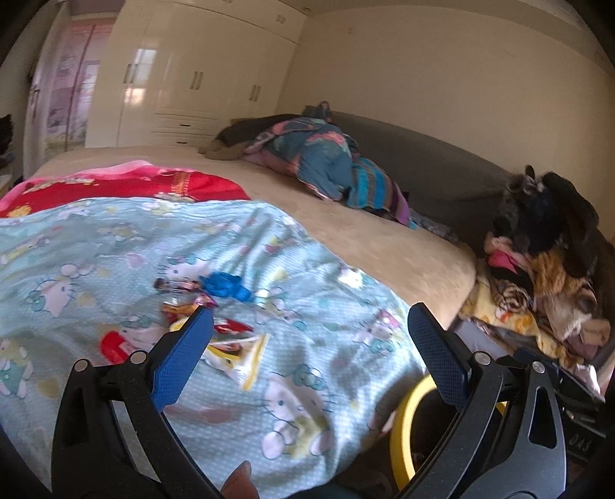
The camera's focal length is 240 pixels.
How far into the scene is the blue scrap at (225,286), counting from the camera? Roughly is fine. It's 33 centimeters away.
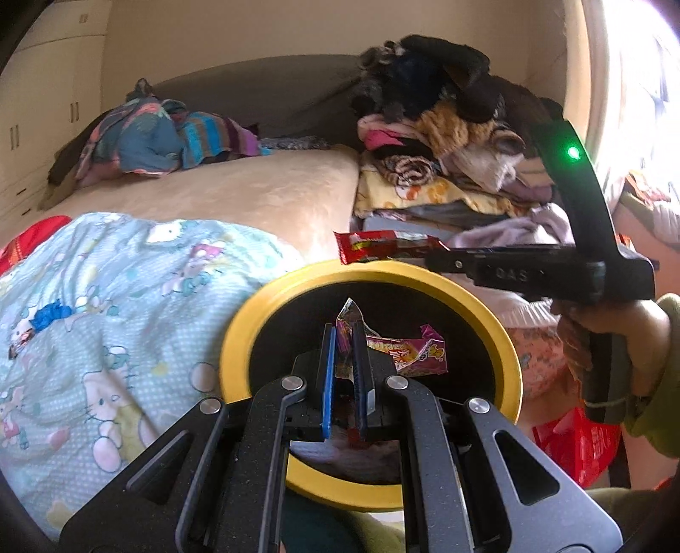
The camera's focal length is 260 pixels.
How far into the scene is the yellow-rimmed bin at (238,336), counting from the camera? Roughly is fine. It's 21 centimeters away.
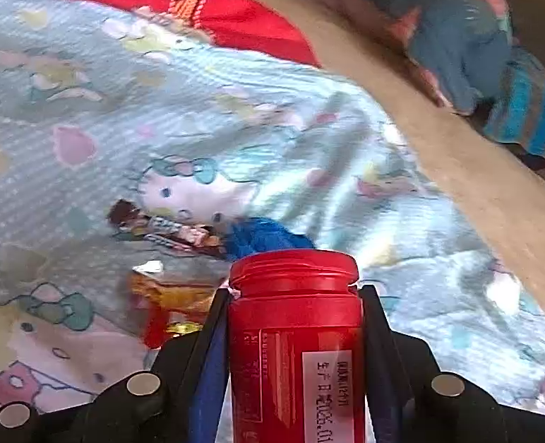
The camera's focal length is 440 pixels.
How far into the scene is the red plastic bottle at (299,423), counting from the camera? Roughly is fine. It's 9 centimeters away.
